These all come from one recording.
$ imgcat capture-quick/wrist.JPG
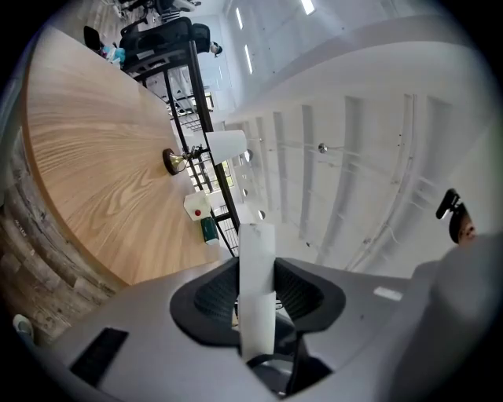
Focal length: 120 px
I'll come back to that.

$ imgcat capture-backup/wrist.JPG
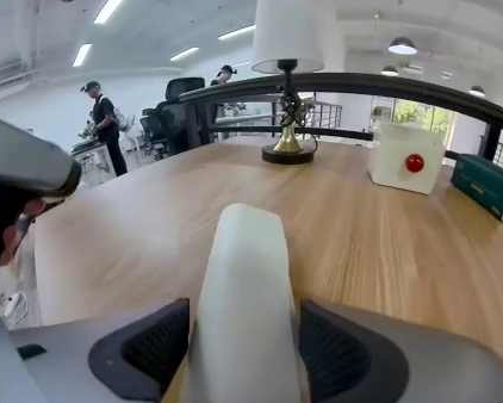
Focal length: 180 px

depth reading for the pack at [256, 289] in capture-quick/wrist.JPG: 0.087m
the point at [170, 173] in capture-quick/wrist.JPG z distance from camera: 0.487m
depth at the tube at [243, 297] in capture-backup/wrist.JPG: 0.091m
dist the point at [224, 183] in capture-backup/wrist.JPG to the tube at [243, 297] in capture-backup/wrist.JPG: 0.258m
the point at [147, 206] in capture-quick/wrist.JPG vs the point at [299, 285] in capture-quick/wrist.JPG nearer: the point at [299, 285] in capture-quick/wrist.JPG
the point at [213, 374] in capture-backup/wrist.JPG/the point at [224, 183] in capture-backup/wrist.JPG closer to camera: the point at [213, 374] in capture-backup/wrist.JPG
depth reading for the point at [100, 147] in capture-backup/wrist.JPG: 2.101m
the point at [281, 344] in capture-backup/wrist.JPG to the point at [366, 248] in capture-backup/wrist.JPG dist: 0.139m
